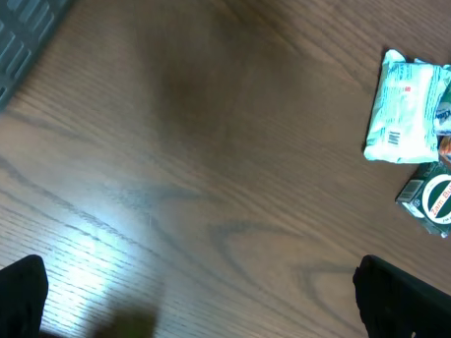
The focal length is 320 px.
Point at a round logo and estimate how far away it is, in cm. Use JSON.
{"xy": [444, 192], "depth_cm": 35.7}
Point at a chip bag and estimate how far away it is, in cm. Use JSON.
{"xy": [403, 142], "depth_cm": 34.4}
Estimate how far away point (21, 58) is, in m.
0.27
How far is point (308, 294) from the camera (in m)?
0.36
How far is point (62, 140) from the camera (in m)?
0.32
